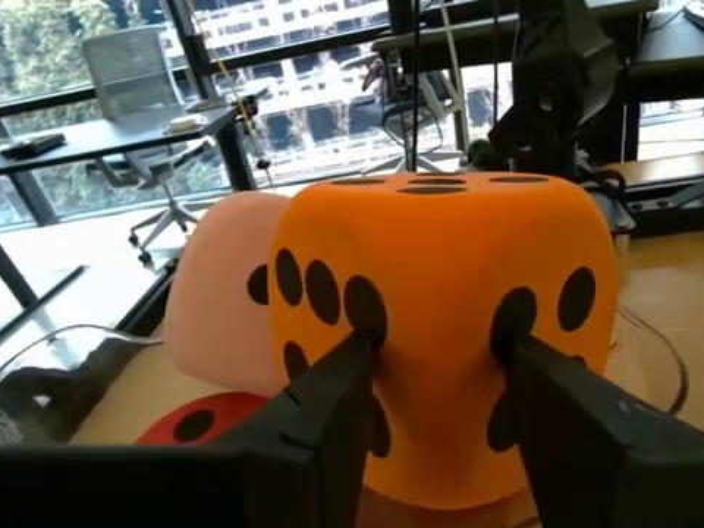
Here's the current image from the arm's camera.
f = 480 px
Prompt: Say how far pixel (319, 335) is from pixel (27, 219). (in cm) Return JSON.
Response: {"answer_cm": 427.0}

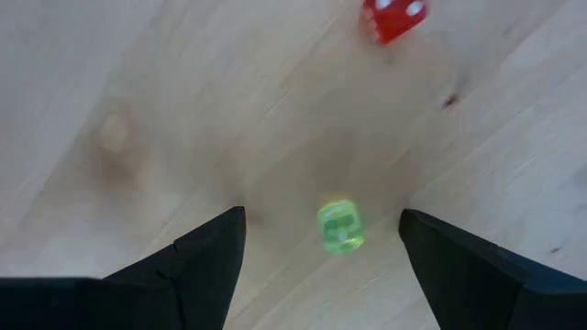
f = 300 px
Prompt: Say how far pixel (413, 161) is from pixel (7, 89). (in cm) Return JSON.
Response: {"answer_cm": 16.6}

